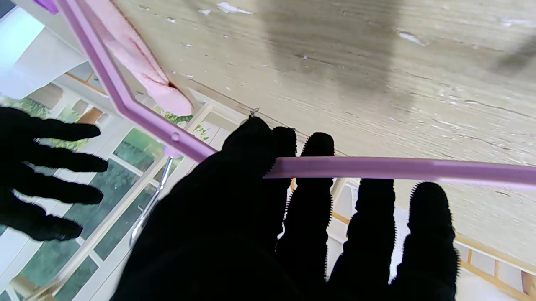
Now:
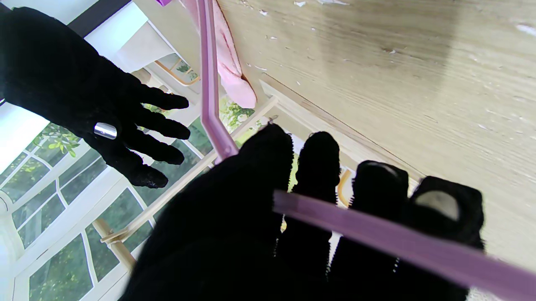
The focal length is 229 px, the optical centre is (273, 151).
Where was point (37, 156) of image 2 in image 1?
out of view
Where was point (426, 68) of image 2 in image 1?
[337, 72]
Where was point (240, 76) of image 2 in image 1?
[167, 84]
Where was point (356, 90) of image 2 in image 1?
[283, 92]
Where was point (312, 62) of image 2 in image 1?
[234, 68]
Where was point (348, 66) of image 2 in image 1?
[269, 71]
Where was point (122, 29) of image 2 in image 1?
[17, 38]
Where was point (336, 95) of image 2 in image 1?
[266, 98]
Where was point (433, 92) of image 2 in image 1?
[348, 92]
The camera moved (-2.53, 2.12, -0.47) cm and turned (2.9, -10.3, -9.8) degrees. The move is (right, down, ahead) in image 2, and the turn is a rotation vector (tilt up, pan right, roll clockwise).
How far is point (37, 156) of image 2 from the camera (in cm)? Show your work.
Match in image 1: out of view, so can't triangulate
Depth ≈ 87.9 cm
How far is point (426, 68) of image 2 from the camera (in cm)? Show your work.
Match in image 1: (337, 72)
Lens distortion: small
Corrected for the turn = (337, 72) rotated by (-2.9, 10.3, 9.8) degrees = (395, 96)
Disparity in x = 395 - 426 = -31 px
Pixels from centre = 395 - 273 = 122 px
Depth = (focal length · move right - pixels from centre · move ahead) / disparity = (229 · (-2.53) - 122 · (-0.47)) / (-31) = (-579.37 - (-57.34)) / (-31) = -522.03 / (-31) = 16.8 cm
